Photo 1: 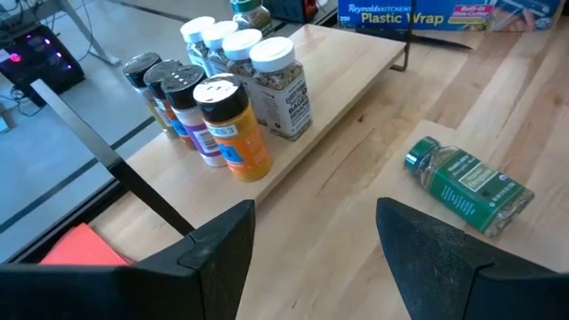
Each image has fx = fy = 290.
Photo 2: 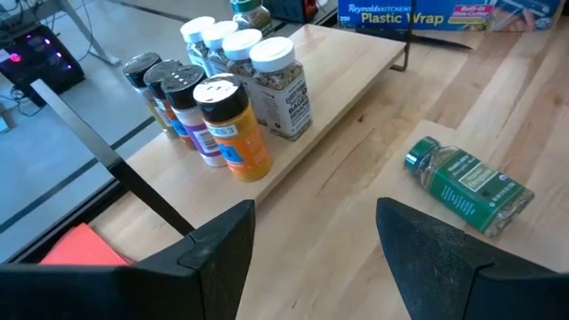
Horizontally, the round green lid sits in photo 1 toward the right.
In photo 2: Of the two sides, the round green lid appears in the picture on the right.
